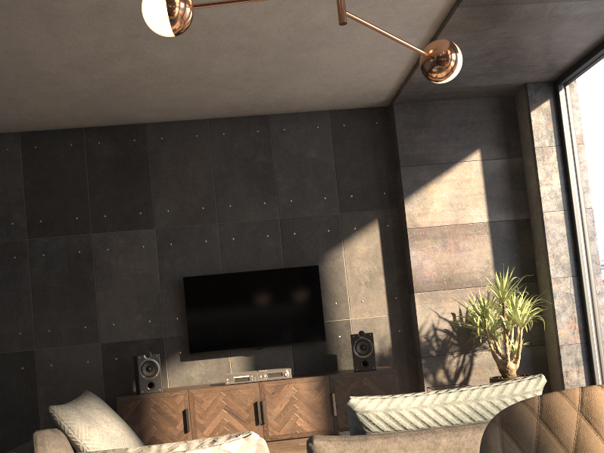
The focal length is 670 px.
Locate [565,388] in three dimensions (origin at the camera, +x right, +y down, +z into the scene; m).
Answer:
(2.33, 1.43, 5.85)

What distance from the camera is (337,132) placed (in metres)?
6.59

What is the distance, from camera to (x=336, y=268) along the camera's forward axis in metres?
6.37

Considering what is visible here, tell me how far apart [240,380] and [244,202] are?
171 centimetres

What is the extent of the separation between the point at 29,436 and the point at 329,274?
3116 mm

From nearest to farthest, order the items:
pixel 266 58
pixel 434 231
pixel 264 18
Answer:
pixel 264 18 → pixel 266 58 → pixel 434 231

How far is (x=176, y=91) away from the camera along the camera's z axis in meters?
5.71

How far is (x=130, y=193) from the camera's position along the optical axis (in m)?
6.29

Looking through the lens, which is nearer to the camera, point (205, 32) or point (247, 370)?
point (205, 32)

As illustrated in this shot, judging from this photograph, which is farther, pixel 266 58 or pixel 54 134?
pixel 54 134

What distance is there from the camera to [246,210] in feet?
20.9

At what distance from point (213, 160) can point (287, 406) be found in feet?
7.94

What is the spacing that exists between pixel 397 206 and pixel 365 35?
1.97m

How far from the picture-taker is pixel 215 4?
8.32 ft

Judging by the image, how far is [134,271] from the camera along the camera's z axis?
6.18m

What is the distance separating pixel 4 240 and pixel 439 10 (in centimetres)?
424

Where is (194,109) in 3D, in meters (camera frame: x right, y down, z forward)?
(-0.98, -1.06, 6.19)

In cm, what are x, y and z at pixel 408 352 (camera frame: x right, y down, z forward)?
(101, 120, 630)

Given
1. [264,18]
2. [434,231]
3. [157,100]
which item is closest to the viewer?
[264,18]

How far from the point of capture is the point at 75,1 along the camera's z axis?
4.13 meters

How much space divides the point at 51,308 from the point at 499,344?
160 inches

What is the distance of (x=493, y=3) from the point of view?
4643 millimetres

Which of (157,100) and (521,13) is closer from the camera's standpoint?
(521,13)
